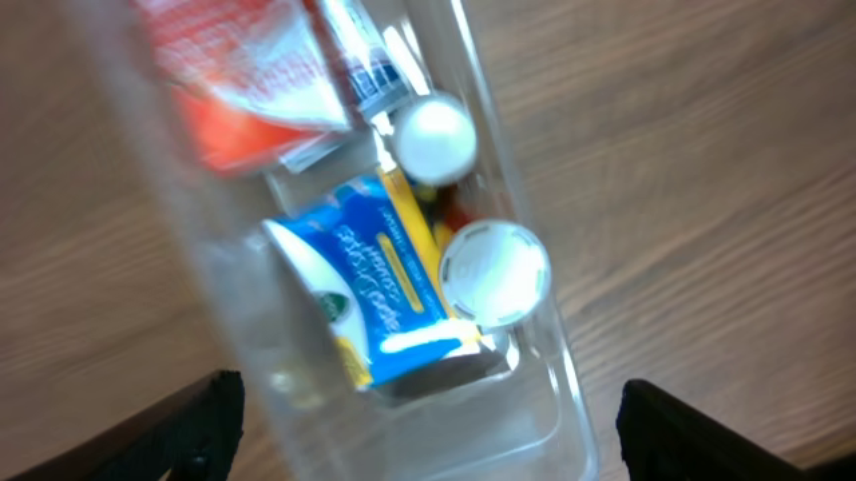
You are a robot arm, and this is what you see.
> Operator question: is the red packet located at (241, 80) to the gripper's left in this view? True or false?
True
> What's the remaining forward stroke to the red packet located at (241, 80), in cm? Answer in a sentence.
Counting only the direction the gripper points, the red packet located at (241, 80) is ahead of the jaw tips by 11.7 centimetres.
